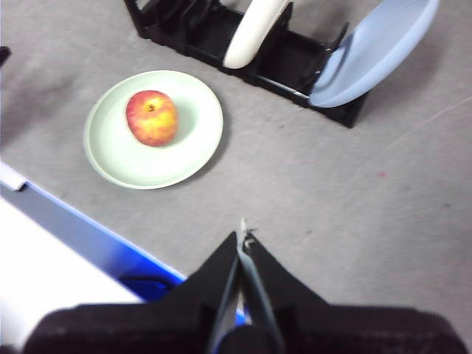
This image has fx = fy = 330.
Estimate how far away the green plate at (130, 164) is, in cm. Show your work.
True size ≈ 19.9 cm
Edges: (85, 129), (222, 129)
Apparent size = 222 - 85 = 137 px
Depth = focal length · true size / apparent size = 330 · 19.9 / 137 = 47.9 cm
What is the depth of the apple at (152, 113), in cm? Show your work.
True size ≈ 7.5 cm
Edges: (152, 91), (152, 145)
Apparent size = 145 - 91 = 54 px
Depth = focal length · true size / apparent size = 330 · 7.5 / 54 = 45.8 cm
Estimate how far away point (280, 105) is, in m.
0.520
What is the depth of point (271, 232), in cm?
44.3
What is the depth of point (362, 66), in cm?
44.7
